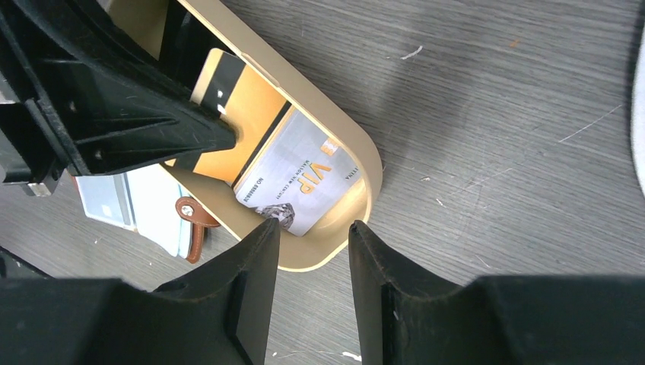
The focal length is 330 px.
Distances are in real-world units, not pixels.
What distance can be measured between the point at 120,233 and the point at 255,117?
0.242m

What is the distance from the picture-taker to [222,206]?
0.221 meters

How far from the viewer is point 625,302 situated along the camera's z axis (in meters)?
0.032

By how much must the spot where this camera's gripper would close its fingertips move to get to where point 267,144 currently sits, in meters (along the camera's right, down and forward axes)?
(-0.028, -0.043, 0.052)

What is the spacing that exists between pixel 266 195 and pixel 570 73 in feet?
0.580

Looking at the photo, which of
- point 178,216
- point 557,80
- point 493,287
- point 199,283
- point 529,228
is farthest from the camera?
point 178,216

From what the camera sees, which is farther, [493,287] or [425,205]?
[425,205]

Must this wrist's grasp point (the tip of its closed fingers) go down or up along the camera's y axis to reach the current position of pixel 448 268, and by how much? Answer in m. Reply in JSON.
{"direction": "down", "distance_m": 0.036}

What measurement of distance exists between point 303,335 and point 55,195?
30.8 cm

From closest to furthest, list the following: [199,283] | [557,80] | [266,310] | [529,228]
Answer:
1. [199,283]
2. [266,310]
3. [557,80]
4. [529,228]

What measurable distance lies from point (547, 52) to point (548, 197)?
0.247ft

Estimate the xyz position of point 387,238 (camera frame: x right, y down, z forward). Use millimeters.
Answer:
(47, 35, 225)

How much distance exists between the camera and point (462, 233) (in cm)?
20.3

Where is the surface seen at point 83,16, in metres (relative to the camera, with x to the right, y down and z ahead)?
(-0.103, -0.075, 0.142)

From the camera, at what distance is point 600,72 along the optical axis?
14.8 centimetres

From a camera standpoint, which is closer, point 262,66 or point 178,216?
point 262,66

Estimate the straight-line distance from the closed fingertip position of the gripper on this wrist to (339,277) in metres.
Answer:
0.119

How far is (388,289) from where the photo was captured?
0.232 feet

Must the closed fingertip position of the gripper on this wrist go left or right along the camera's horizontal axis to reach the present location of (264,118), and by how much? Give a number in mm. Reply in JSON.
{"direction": "left", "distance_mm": 28}

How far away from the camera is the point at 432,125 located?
0.185 m

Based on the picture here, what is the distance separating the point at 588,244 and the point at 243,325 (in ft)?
0.639

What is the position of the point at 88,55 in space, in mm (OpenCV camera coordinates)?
(-94, -54, 133)

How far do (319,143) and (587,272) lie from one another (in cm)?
17.0

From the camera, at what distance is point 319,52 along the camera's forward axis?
0.191 meters

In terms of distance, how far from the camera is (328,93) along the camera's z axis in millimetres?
199

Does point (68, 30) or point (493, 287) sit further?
point (68, 30)

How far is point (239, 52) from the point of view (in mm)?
163
